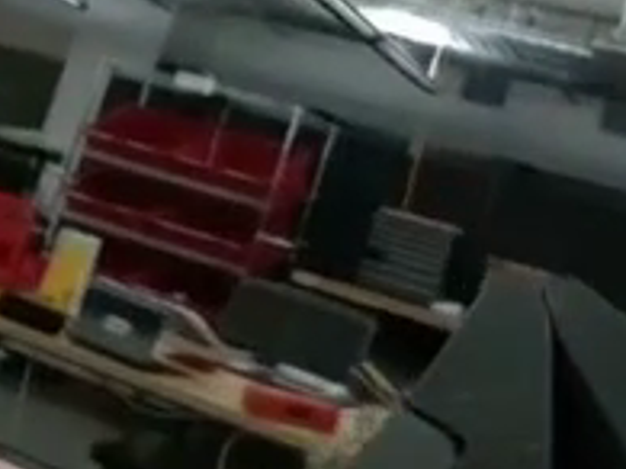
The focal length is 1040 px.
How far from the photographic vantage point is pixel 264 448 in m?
2.709

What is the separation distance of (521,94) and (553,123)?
24.3cm

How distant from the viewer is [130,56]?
5.954 meters

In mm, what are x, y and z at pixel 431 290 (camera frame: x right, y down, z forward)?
(651, 296, 5597)

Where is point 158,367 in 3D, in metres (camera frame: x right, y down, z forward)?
(-0.362, 0.317, 2.614)

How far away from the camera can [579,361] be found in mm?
84

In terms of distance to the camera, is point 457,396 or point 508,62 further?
point 508,62

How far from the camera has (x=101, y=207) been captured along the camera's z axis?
19.825 ft

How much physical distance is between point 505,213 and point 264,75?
158.3cm

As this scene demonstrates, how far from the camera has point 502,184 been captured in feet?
18.314

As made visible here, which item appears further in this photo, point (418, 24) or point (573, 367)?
point (418, 24)

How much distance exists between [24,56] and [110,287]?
11.897ft

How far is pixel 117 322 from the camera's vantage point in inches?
99.67

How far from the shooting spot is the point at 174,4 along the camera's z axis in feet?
19.858

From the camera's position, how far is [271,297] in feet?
11.123

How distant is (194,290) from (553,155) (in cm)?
207.7

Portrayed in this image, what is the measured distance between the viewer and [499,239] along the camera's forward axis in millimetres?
5542

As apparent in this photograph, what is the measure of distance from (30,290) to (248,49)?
3.149 m

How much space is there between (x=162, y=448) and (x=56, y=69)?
333.5 cm

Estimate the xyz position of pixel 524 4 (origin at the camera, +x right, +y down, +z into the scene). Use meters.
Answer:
(1.080, -1.167, 5.141)
